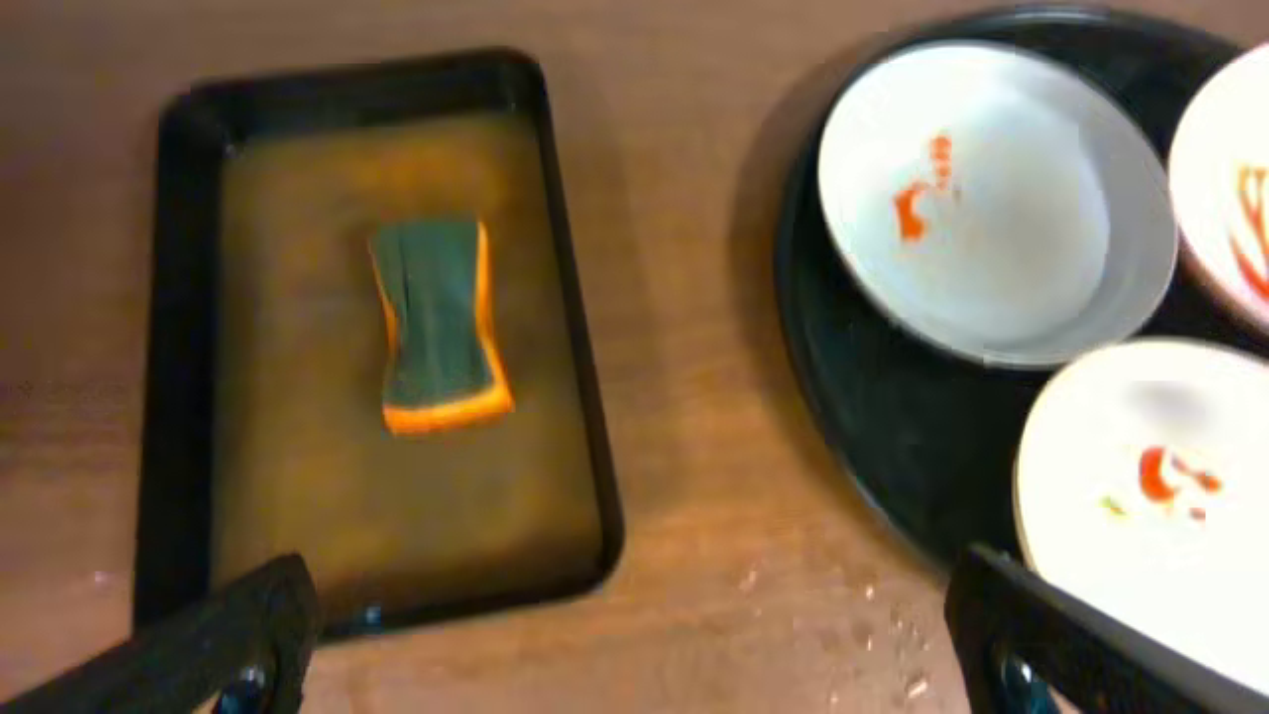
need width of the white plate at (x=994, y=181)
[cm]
18.6 cm

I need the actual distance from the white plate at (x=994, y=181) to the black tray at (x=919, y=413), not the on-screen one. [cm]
14.5 cm

